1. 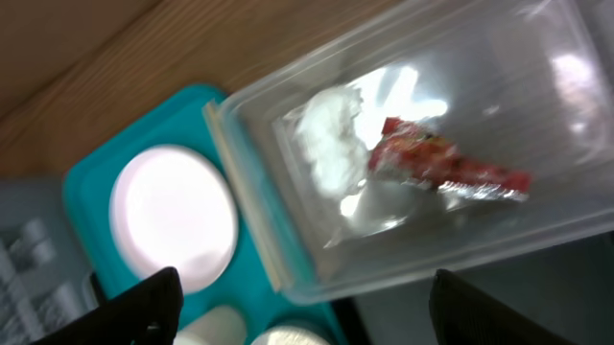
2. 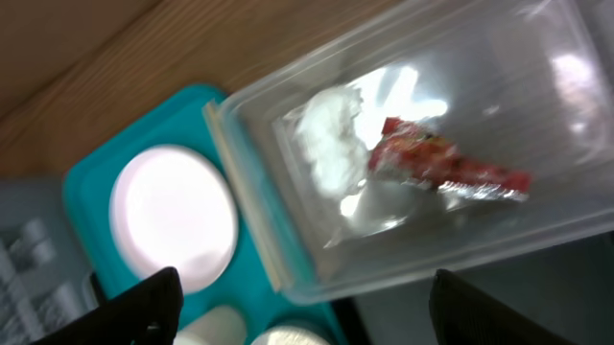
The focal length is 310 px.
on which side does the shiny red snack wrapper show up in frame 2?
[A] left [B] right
B
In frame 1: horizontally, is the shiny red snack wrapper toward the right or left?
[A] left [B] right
B
